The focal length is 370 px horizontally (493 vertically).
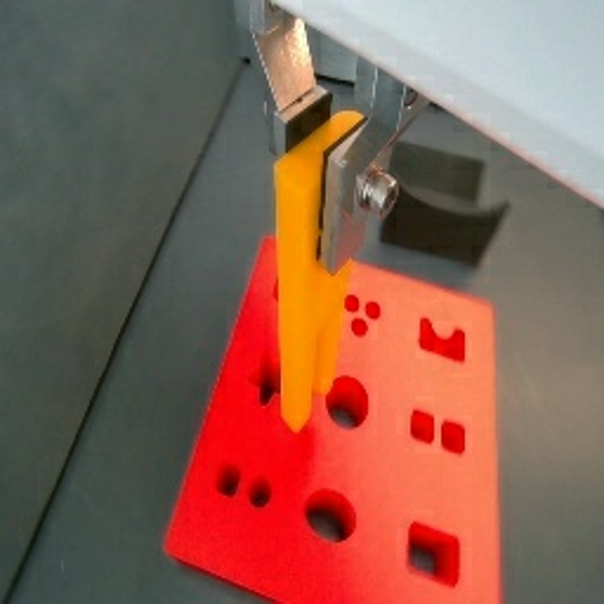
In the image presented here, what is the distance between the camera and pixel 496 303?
41.3 cm

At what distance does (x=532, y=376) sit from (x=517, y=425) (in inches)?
1.93

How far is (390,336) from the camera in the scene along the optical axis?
33.3 centimetres

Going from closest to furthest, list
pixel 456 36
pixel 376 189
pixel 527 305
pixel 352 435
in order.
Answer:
pixel 456 36 → pixel 376 189 → pixel 352 435 → pixel 527 305

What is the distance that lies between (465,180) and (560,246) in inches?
5.10

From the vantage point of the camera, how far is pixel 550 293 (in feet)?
1.382

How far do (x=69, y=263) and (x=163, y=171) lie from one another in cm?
14.5

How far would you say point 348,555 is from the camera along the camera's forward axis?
0.257 m

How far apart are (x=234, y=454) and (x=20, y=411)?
17.9cm

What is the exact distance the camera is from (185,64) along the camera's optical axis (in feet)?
1.604

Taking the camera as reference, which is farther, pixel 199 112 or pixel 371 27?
pixel 199 112

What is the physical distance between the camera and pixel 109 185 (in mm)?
383

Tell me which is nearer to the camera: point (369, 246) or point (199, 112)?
point (369, 246)

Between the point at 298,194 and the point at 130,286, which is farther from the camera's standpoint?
the point at 130,286

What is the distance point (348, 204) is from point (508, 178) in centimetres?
49.1

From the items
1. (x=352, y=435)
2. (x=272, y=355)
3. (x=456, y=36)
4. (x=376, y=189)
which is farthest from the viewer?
(x=272, y=355)

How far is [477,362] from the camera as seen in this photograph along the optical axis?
12.79 inches

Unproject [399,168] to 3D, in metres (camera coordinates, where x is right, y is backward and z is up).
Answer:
(0.136, -0.477, 0.132)

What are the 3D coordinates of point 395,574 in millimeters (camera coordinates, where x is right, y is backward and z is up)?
(69, -253, -140)

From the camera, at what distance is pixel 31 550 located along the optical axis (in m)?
0.295

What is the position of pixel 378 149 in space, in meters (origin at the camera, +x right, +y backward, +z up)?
(0.024, -0.104, 0.033)

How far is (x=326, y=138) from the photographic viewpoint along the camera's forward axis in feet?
0.420

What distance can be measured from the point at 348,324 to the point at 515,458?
0.182m
